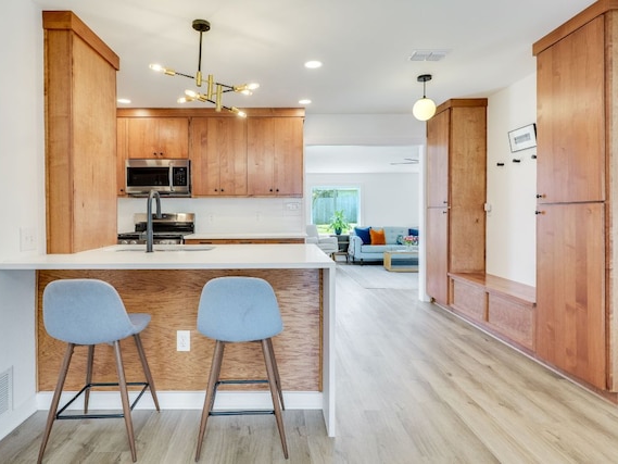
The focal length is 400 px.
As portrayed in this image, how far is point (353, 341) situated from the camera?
366cm

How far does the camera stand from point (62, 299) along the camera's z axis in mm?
1854

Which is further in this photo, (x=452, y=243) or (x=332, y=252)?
(x=332, y=252)

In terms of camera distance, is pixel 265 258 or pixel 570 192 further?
pixel 570 192

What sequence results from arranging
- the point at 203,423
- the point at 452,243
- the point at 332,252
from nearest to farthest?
1. the point at 203,423
2. the point at 452,243
3. the point at 332,252

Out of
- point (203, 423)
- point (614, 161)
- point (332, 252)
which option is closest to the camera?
point (203, 423)

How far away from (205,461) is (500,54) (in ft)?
11.7

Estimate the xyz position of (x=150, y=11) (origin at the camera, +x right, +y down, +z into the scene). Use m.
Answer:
(-1.02, -1.41, 2.55)

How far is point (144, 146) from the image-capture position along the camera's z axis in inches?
194

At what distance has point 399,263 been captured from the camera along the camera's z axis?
8399mm

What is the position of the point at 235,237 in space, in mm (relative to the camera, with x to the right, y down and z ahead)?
(-866, 64, 4676)

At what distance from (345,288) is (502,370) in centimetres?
338

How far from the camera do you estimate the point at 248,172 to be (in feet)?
16.4

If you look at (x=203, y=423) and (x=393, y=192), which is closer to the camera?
(x=203, y=423)

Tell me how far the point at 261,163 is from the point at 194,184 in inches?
33.9

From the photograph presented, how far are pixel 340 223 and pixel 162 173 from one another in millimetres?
6167

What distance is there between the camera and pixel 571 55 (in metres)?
2.69

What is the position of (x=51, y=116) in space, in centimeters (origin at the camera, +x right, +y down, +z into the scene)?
(-160, -72, 247)

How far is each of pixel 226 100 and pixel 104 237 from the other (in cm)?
236

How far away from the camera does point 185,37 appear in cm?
294

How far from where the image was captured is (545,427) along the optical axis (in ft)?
7.15

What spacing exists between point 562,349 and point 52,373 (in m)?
3.32

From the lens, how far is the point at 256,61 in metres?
3.41
